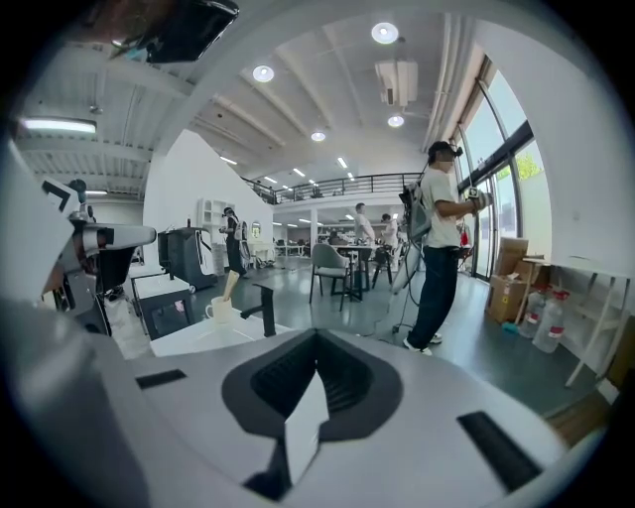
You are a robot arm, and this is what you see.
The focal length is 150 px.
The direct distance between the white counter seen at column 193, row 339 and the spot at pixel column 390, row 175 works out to 7.18 m.
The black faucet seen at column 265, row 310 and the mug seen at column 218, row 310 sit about 0.25 m from each other.
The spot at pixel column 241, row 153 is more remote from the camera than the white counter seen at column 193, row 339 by 6.40 m.
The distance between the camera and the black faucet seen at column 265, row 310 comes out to 0.48 m.
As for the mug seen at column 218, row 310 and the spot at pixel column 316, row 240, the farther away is the spot at pixel column 316, row 240.
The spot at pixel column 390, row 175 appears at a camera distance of 5.56 m.
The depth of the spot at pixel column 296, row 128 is 6.03 m.
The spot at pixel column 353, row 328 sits 1.32 m from the camera.
